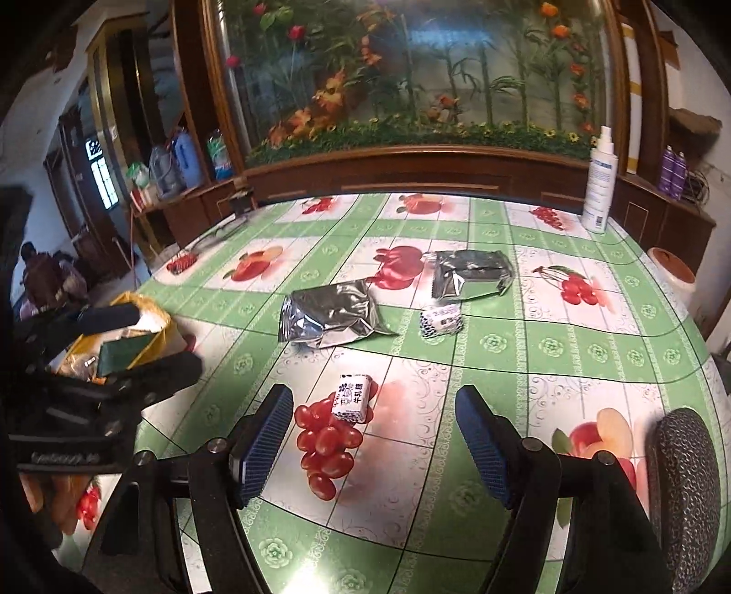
Question: Does the white spray bottle seen at 595,190 sit sideways between the foil packet seen at 325,316 and the image's right edge?
Answer: yes

Question: Splitting the image with a vertical line between the white spray bottle seen at 595,190 and the foil packet seen at 325,316, is the white spray bottle seen at 595,190 in the right or left part?
Answer: right

